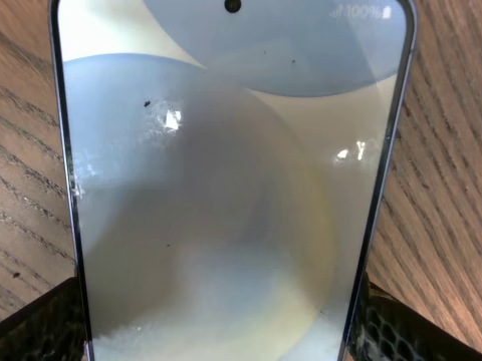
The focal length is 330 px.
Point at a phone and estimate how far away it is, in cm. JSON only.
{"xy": [229, 95], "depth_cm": 7.5}
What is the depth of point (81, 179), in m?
0.081
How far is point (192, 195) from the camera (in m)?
0.081
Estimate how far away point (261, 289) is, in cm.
8.8
